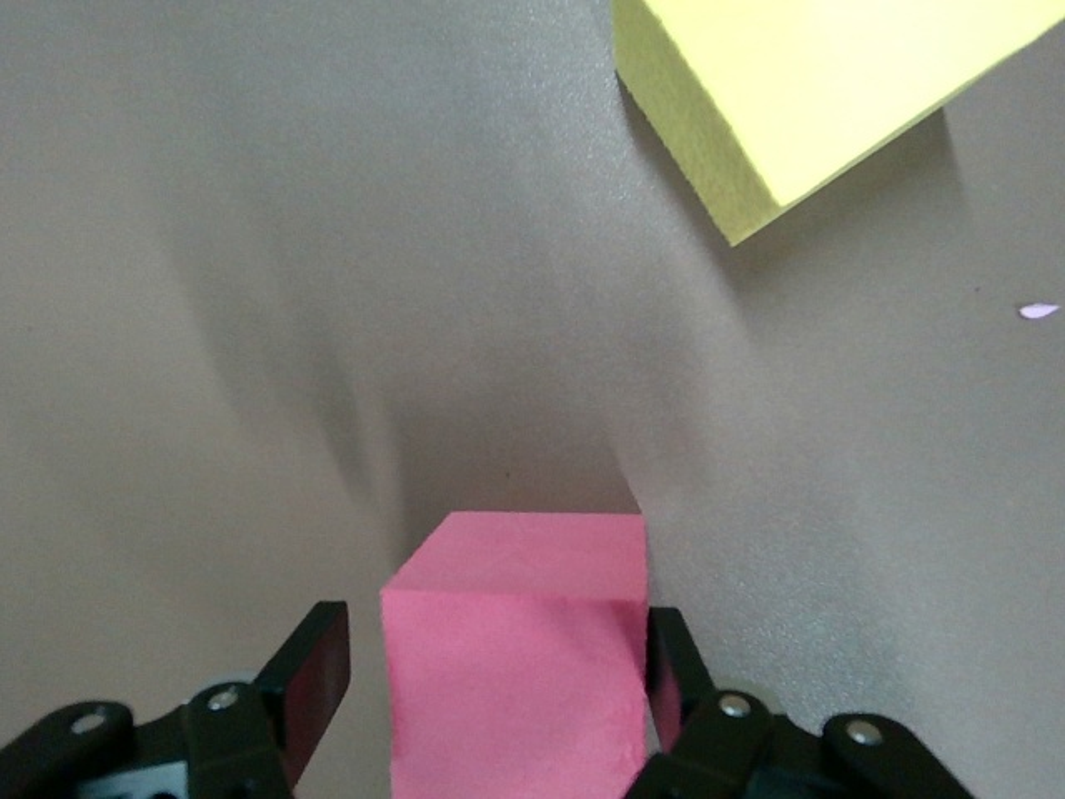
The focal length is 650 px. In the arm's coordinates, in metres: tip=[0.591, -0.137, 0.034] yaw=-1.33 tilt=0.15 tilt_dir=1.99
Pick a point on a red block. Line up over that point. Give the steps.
Red block: pixel (518, 668)
Where the gripper would land: (497, 650)
Error right in the picture ≈ 0.009 m
Error up in the picture ≈ 0.009 m, after correcting for the viewing angle (in raw pixels, the point is below the landing spot)
Picture right, in the arm's axes = (cos(yaw), sin(yaw)) = (cos(-1.33), sin(-1.33)) = (0.238, -0.971)
Picture up, in the arm's axes = (-sin(yaw), cos(yaw)) = (0.971, 0.238)
Move = error right × picture right + error up × picture up = 0.009 × (0.238, -0.971) + 0.009 × (0.971, 0.238) = (0.011, -0.007) m
New position = tip + move = (0.591, -0.137) + (0.011, -0.007) = (0.602, -0.144) m
Length of the move = √(0.011² + (-0.007)²) = 0.013 m
Lined up before the move (within 0.02 m)? 0.013 < 0.02, so yes
